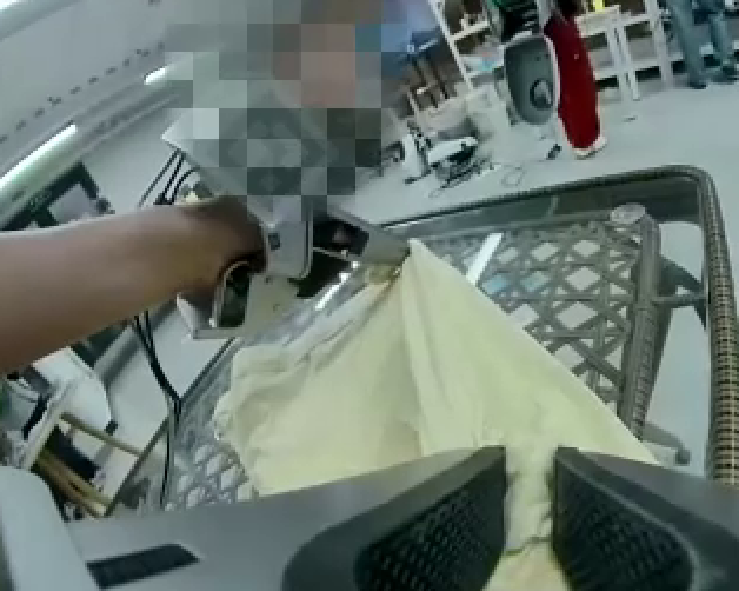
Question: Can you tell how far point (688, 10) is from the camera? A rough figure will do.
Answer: Around 1.32 metres

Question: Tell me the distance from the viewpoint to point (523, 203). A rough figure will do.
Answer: Around 0.37 metres

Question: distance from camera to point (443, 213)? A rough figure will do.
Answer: Around 0.48 metres

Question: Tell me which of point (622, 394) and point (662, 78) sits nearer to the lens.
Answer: Point (622, 394)

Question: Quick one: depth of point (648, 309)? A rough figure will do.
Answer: Around 0.18 metres

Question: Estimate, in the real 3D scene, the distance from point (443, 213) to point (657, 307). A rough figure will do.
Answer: Around 0.33 metres

